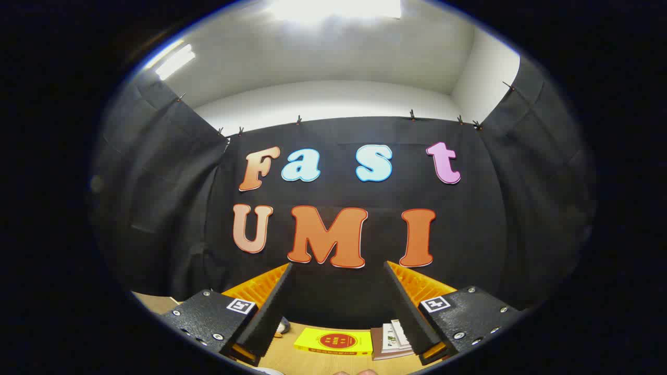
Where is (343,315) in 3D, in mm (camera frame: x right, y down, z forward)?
(22, 632, 585)

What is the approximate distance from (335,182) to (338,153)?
0.645ft

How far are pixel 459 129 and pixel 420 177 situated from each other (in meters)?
0.55

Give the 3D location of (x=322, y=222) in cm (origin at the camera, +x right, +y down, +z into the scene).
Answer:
(-7.6, 15.1, 78.0)

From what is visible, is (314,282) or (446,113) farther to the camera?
(446,113)

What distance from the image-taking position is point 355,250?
2.311ft

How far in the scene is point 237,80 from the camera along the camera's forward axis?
1497 millimetres

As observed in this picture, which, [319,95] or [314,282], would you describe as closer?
[314,282]

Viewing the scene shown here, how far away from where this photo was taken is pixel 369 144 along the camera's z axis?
2.951 feet

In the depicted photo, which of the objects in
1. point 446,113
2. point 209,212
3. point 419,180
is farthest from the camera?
point 446,113

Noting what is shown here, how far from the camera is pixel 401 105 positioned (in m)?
1.50

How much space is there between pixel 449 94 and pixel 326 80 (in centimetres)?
178.6

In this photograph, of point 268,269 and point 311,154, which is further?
point 311,154

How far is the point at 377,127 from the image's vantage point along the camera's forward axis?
937mm

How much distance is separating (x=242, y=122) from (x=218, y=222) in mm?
1288

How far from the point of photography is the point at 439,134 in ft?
2.78

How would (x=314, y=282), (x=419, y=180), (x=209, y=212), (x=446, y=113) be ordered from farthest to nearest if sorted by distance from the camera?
(x=446, y=113), (x=209, y=212), (x=419, y=180), (x=314, y=282)

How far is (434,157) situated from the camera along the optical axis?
800 mm

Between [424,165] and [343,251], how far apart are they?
63.0 cm

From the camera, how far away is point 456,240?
0.63 meters

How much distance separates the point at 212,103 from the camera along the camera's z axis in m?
1.81

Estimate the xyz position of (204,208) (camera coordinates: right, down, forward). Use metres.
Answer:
(-0.937, 0.110, 0.916)

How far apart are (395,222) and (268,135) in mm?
1070
